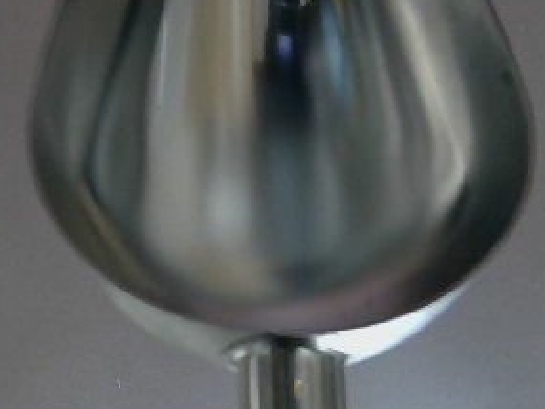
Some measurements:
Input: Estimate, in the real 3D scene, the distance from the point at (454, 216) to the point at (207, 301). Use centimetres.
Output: 4.5
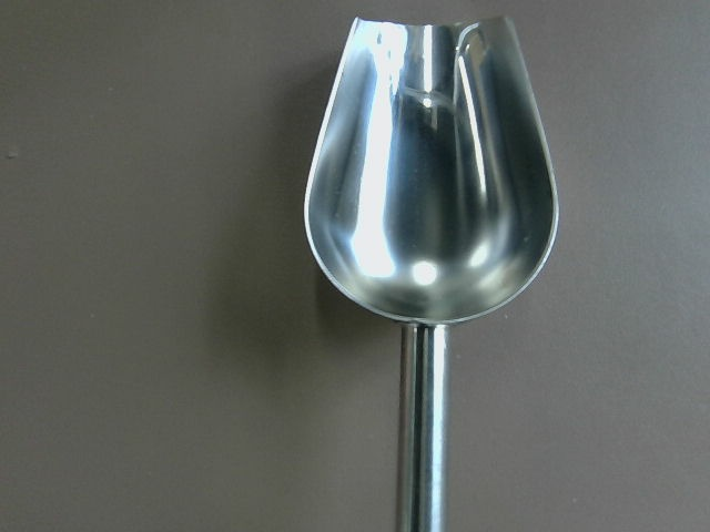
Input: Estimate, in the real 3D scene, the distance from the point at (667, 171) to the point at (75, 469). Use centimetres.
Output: 30.4
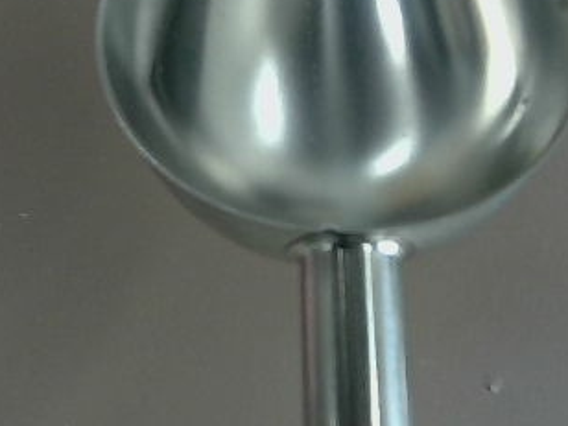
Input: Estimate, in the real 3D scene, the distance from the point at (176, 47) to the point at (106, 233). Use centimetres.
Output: 23.0
